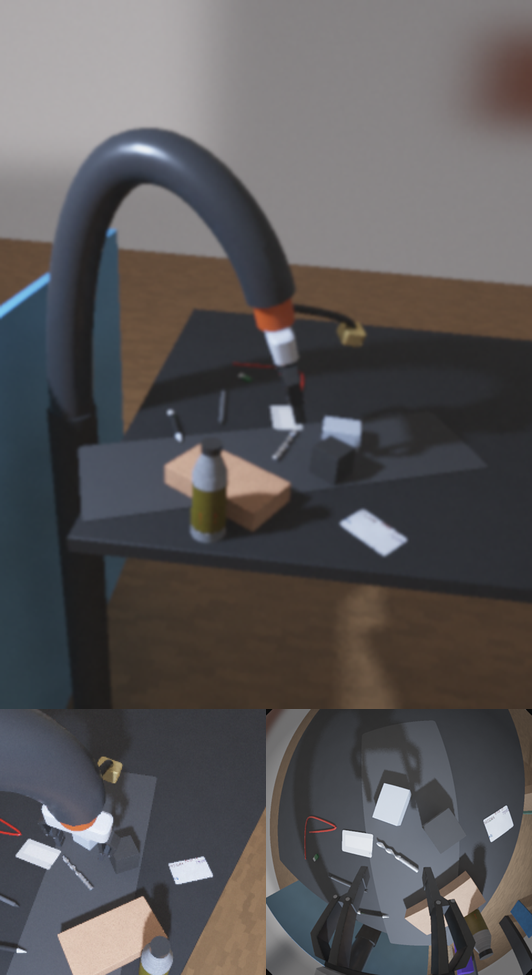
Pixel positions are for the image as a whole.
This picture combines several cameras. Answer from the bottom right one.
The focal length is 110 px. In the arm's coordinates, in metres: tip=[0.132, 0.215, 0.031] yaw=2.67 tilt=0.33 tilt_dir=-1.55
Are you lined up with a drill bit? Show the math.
Drill bit: at (399, 857)
Going straight down, the gripper lands at: (405, 854)
Error right in the image ≈ -0.012 m
Error up in the image ≈ -0.007 m
Image right, in the arm's axes = (cos(yaw), sin(yaw)) = (cos(2.67), sin(2.67)) = (-0.891, 0.454)
Image up, in the arm's axes = (-sin(yaw), cos(yaw)) = (-0.454, -0.891)
Move = error right × image right + error up × image up = -0.012 × (-0.891, 0.454) + (-0.007) × (-0.454, -0.891) = (0.014, 0.001) m
New position = tip + move = (0.132, 0.215) + (0.014, 0.001) = (0.146, 0.216) m
Length of the move = √(0.014² + 0.001²) = 0.014 m
Lined up (within 0.02 m)? 0.014 < 0.02, so yes
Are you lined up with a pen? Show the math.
Pen: at (342, 881)
Going straight down, the gripper lands at: (405, 854)
Error right in the image ≈ -0.180 m
Error up in the image ≈ -0.094 m
Image right, in the arm's axes = (cos(yaw), sin(yaw)) = (cos(2.67), sin(2.67)) = (-0.891, 0.454)
Image up, in the arm's axes = (-sin(yaw), cos(yaw)) = (-0.454, -0.891)
Move = error right × image right + error up × image up = -0.180 × (-0.891, 0.454) + (-0.094) × (-0.454, -0.891) = (0.203, 0.002) m
New position = tip + move = (0.132, 0.215) + (0.203, 0.002) = (0.335, 0.217) m
Length of the move = √(0.203² + 0.002²) = 0.203 m
Lined up (within 0.02 m)? 0.203 ≥ 0.02, so no
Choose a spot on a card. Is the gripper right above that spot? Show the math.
Card: at (357, 843)
Going straight down, the gripper lands at: (405, 854)
Error right in the image ≈ -0.112 m
Error up in the image ≈ 0.020 m
Image right, in the arm's axes = (cos(yaw), sin(yaw)) = (cos(2.67), sin(2.67)) = (-0.891, 0.454)
Image up, in the arm's axes = (-sin(yaw), cos(yaw)) = (-0.454, -0.891)
Move = error right × image right + error up × image up = -0.112 × (-0.891, 0.454) + 0.020 × (-0.454, -0.891) = (0.091, -0.069) m
New position = tip + move = (0.132, 0.215) + (0.091, -0.069) = (0.223, 0.146) m
Length of the move = √(0.091² + (-0.069)²) = 0.114 m
Lined up (within 0.02 m)? 0.114 ≥ 0.02, so no
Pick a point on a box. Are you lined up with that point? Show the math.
Box: at (392, 804)
Going straight down, the gripper lands at: (405, 854)
Error right in the image ≈ -0.018 m
Error up in the image ≈ 0.099 m
Image right, in the arm's axes = (cos(yaw), sin(yaw)) = (cos(2.67), sin(2.67)) = (-0.891, 0.454)
Image up, in the arm's axes = (-sin(yaw), cos(yaw)) = (-0.454, -0.891)
Move = error right × image right + error up × image up = -0.018 × (-0.891, 0.454) + 0.099 × (-0.454, -0.891) = (-0.029, -0.096) m
New position = tip + move = (0.132, 0.215) + (-0.029, -0.096) = (0.103, 0.119) m
Length of the move = √((-0.029)² + (-0.096)²) = 0.100 m
Lined up (within 0.02 m)? 0.100 ≥ 0.02, so no
